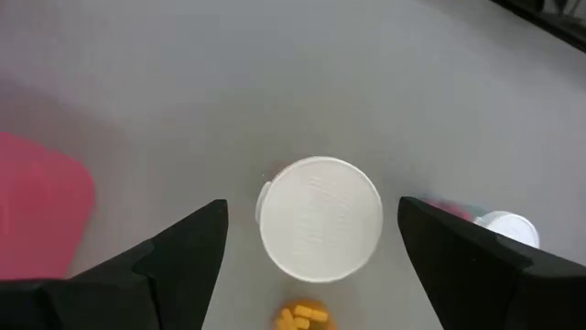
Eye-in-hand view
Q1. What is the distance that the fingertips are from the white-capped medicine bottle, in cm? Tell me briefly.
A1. 0.2 cm, roughly.

